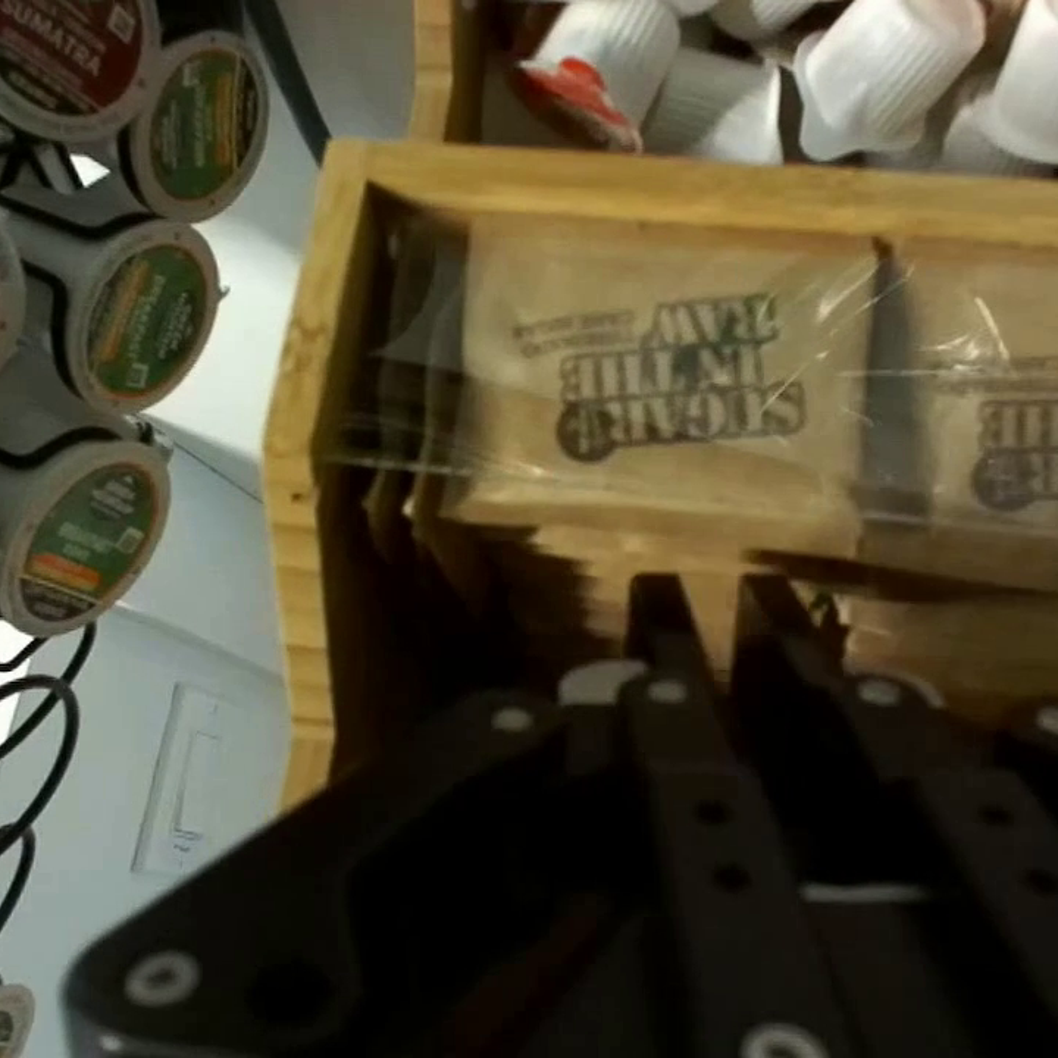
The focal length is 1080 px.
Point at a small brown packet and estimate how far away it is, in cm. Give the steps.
Pixel: (661, 343)
Edge pixels: (465, 371), (860, 398)
Size in pixels = sqrt((860 - 465)^2 + (398 - 371)^2) = 396 px
Real size ≈ 5.9 cm
Distance = focal length * real size / size in pixels = 1080 * 5.9 / 396 = 16.1 cm
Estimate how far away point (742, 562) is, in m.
0.181
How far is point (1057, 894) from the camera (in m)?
0.086
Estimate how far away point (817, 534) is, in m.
0.162
